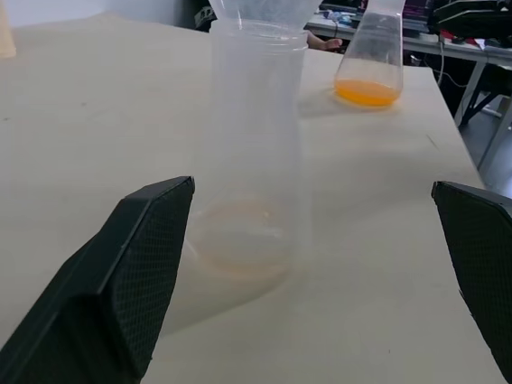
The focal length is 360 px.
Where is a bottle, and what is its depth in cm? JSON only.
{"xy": [370, 74], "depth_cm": 44.0}
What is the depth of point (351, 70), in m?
0.447
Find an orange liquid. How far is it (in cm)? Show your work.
Pixel: (367, 94)
Endpoints: (336, 90), (398, 97)
Span in pixels = √((398 - 336)² + (97 - 90)²) = 62 px
True span ≈ 8.0 cm
Depth = focal length × true span / span in pixels = 360 × 8.0 / 62 = 46.5 cm
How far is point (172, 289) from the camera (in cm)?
8.3
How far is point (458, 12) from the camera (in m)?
0.351
